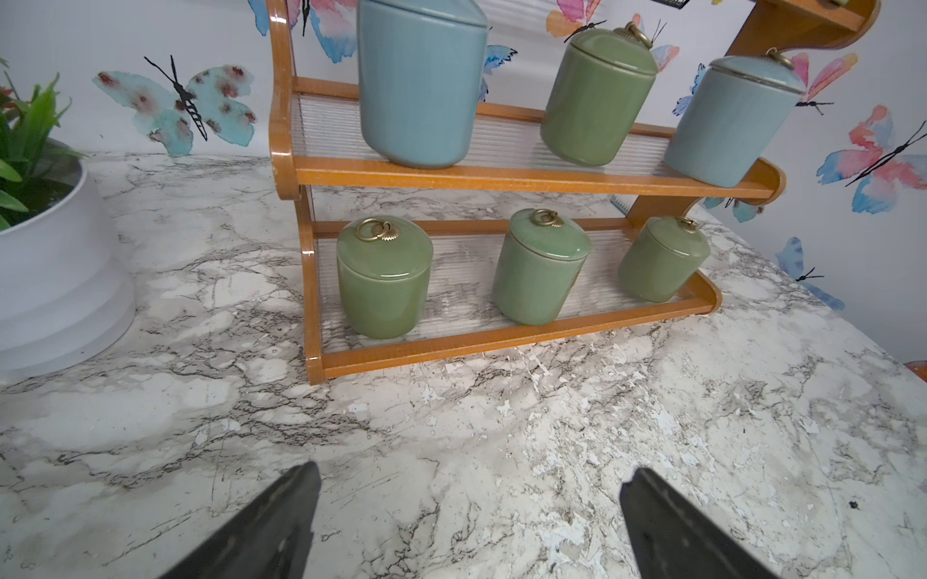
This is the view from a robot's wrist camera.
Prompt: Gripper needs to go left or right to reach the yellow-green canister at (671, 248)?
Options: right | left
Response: right

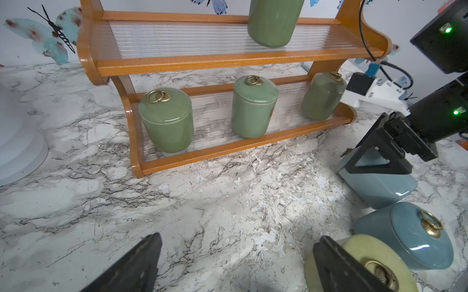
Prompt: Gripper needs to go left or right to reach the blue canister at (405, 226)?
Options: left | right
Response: right

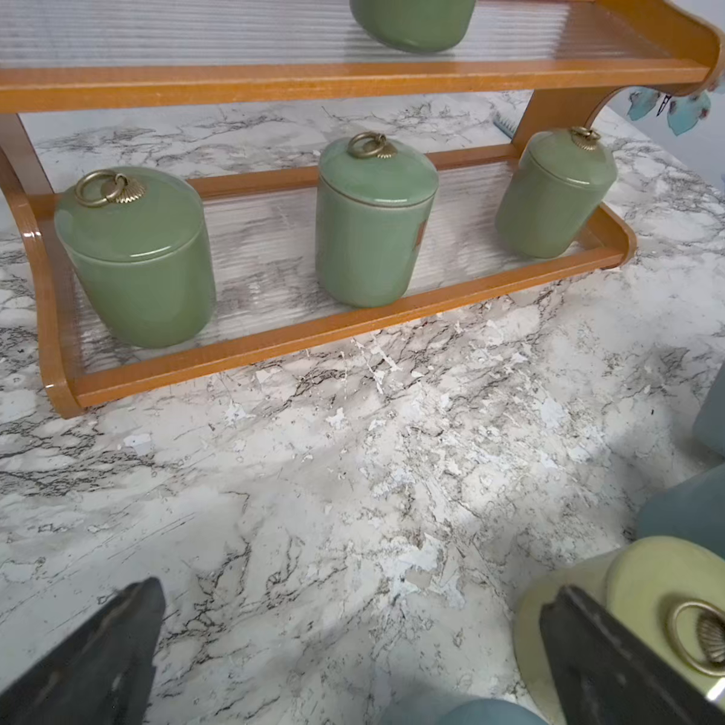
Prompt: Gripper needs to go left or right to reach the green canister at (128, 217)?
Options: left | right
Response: left

